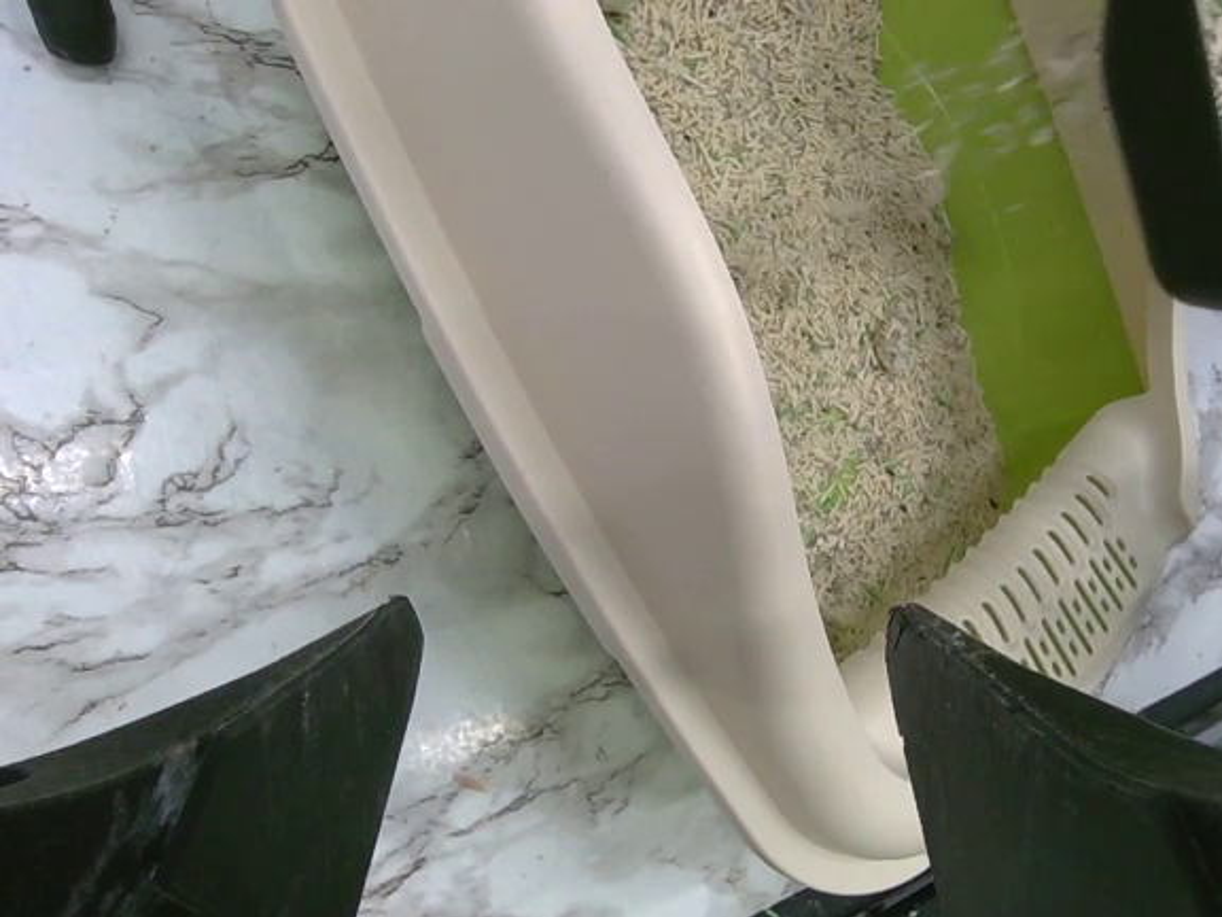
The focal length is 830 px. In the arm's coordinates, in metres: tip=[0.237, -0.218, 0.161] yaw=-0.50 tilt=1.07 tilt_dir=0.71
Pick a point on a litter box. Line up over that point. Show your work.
Litter box: at (525, 192)
Where the gripper would land: (422, 611)
Offset right in the image ≈ -0.013 m (measured in the arm's xy plane; from this camera angle, the point appears right of the landing spot)
Offset up in the image ≈ 0.090 m
Image right, in the arm's axes = (cos(yaw), sin(yaw)) = (cos(-0.50), sin(-0.50)) = (0.878, -0.479)
Image up, in the arm's axes = (-sin(yaw), cos(yaw)) = (0.479, 0.878)
Move = offset right × image right + offset up × image up = -0.013 × (0.878, -0.479) + 0.090 × (0.479, 0.878) = (0.032, 0.085) m
New position = tip + move = (0.237, -0.218) + (0.032, 0.085) = (0.269, -0.133) m
Distance to move = √(0.032² + 0.085²) = 0.091 m
Lined up before moving (within 0.02 m)? 0.091 ≥ 0.02, so no
